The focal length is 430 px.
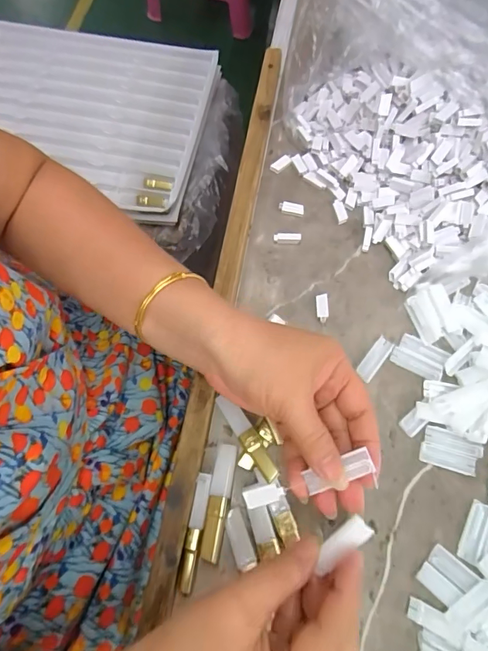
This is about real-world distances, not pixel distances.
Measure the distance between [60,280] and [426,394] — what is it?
0.974 ft

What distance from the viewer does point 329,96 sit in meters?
0.424

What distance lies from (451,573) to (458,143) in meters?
0.347

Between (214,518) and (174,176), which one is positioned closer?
(214,518)

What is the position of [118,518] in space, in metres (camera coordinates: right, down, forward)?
(-0.105, 0.157, 0.393)

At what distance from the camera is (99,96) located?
26.26 inches

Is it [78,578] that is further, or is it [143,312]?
[78,578]

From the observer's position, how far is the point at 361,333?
37.8 centimetres

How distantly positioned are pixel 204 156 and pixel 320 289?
1.223 feet

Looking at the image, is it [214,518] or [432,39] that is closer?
[214,518]

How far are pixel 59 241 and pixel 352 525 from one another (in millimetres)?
254

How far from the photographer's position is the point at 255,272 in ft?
1.319

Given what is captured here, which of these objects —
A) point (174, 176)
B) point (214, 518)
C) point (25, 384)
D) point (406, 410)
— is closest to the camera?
point (25, 384)

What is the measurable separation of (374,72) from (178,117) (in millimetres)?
356

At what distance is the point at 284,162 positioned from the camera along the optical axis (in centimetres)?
42.6

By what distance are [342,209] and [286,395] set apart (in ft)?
0.763

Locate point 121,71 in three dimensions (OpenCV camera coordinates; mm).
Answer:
(-203, -426, 679)

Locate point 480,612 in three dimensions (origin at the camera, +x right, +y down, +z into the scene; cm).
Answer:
(16.0, 18.9, 31.7)

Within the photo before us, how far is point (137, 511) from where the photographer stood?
400 mm

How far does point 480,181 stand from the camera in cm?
36.7

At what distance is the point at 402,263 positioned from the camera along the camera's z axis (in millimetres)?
387

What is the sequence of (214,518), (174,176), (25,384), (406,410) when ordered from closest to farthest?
1. (25,384)
2. (214,518)
3. (406,410)
4. (174,176)

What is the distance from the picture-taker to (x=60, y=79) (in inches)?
26.70
